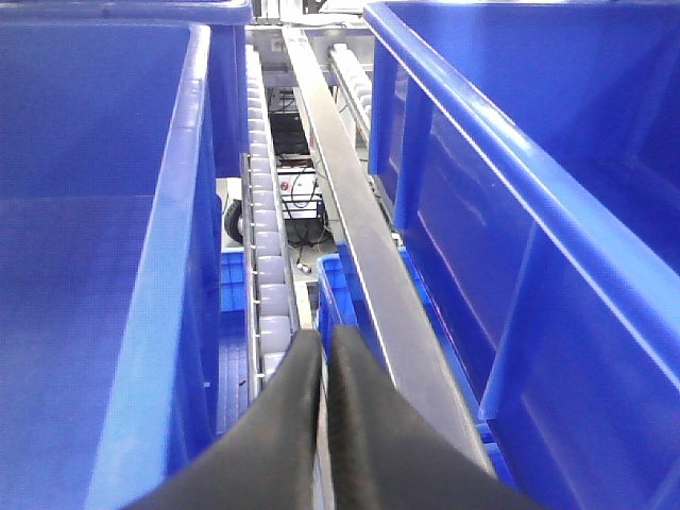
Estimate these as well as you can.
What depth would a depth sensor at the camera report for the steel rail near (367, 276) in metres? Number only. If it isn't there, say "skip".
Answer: 0.338
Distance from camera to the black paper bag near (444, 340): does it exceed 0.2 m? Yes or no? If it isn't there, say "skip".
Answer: skip
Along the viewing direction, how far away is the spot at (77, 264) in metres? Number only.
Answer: 0.418
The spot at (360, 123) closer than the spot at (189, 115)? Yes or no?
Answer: No.
